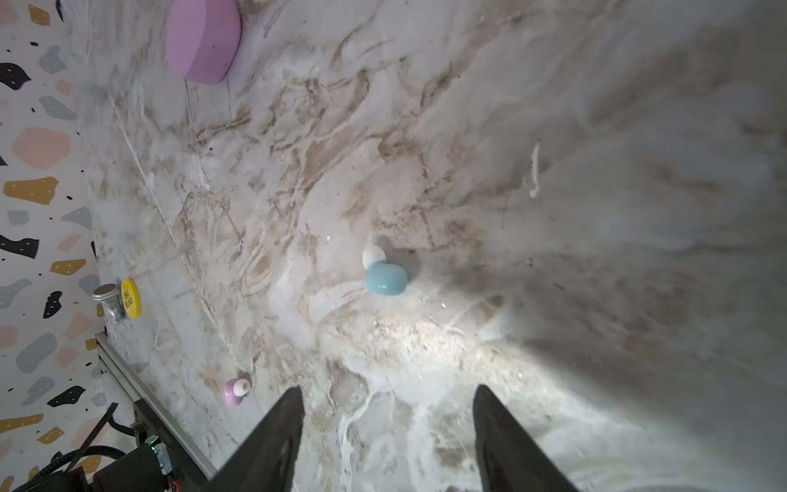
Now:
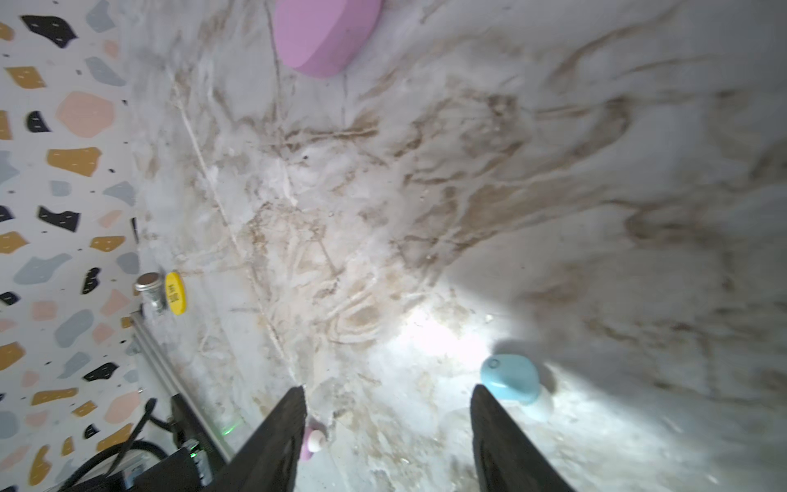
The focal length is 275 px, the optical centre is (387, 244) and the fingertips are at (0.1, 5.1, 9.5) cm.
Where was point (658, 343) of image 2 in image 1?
[405, 223]
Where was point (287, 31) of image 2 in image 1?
[175, 50]
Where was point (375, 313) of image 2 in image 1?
[267, 261]
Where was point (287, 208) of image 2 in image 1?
[203, 193]
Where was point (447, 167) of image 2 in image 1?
[291, 135]
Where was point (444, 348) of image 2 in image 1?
[308, 271]
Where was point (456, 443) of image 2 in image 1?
[326, 345]
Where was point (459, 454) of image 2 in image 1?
[328, 353]
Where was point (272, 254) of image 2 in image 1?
[198, 236]
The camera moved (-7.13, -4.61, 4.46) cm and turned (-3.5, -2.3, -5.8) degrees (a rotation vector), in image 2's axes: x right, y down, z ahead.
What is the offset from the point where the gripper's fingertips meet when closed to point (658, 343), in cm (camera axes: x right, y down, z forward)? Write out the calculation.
Match in image 1: (405, 223)
Lens distortion: small
Without the rotation = (405, 223) rotated by (3.5, 2.3, 5.8) degrees = (419, 208)
Shift in x = 419 - 658 = -239 px
Pixels from centre = 419 - 387 = 32 px
Depth = (focal length · move right - pixels from centre · move ahead) / shift = (275 · (-7.13) - 32 · 4.46) / (-239) = (-1960.75 - 142.72) / (-239) = -2103.47 / (-239) = 8.8 cm
Right of the camera ≈ 8.7 cm
Down from the camera ≈ 3.0 cm
Offset = (right, down, depth) - fingertips = (8.7, 3.0, 8.8) - (0.1, 5.1, 9.5) = (8.6, -2.1, -0.7) cm
Would closing now pinch that exact spot? no
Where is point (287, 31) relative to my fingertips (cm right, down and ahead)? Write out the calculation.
Match in image 1: (175, 50)
Lens distortion: small
Without the rotation = (175, 50) rotated by (3.5, 2.3, 5.8) degrees = (204, 9)
Shift in x = 204 - 287 = -83 px
Pixels from centre = 204 - 387 = -183 px
Depth = (focal length · move right - pixels from centre · move ahead) / shift = (275 · (-7.13) - (-183) · 4.46) / (-83) = (-1960.75 - (-816.18)) / (-83) = -1144.57 / (-83) = 13.8 cm
Right of the camera ≈ -5.0 cm
Down from the camera ≈ -10.0 cm
Offset = (right, down, depth) - fingertips = (-5.0, -10.0, 13.8) - (0.1, 5.1, 9.5) = (-5.1, -15.1, 4.3) cm
Would closing now pinch that exact spot? no
